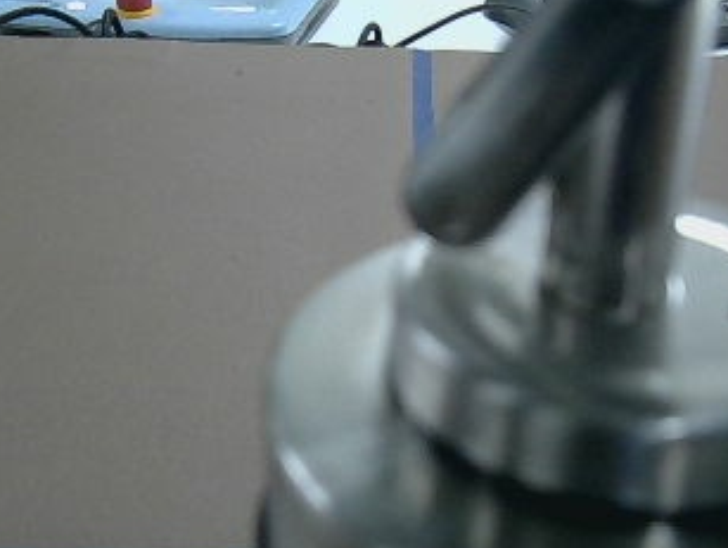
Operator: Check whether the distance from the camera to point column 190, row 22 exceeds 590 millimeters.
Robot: Yep.
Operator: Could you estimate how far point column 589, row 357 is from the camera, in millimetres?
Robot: 123
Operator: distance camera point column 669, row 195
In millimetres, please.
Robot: 120
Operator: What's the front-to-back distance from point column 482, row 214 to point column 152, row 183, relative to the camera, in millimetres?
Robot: 363
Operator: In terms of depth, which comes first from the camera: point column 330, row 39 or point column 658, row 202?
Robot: point column 658, row 202
